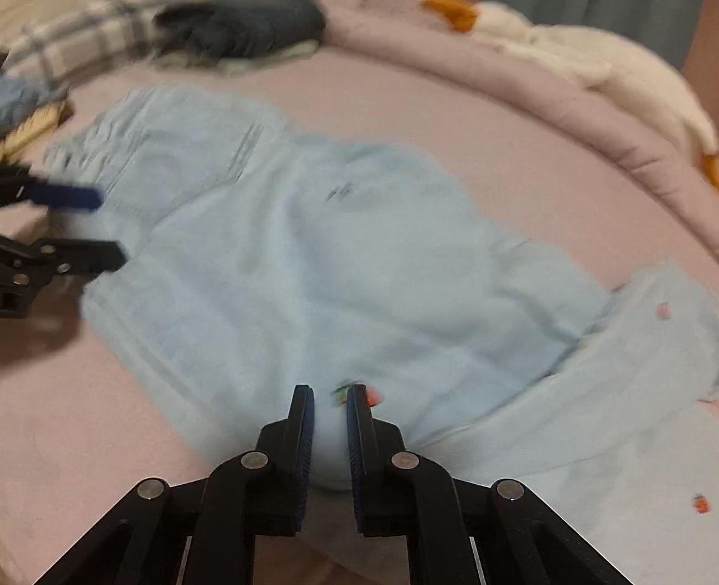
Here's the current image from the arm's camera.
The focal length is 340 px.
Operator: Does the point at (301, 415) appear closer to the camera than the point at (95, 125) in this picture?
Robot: yep
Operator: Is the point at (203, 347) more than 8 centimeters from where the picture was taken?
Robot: yep
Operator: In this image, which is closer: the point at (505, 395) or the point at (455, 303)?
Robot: point at (505, 395)
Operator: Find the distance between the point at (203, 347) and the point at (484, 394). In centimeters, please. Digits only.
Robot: 11.7
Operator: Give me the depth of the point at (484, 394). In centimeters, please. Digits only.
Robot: 13.1
